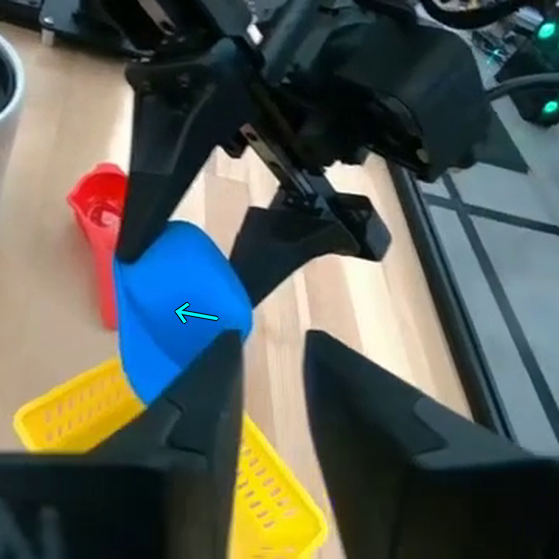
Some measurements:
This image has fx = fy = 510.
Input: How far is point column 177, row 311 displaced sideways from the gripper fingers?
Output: Left 2.8 centimeters.
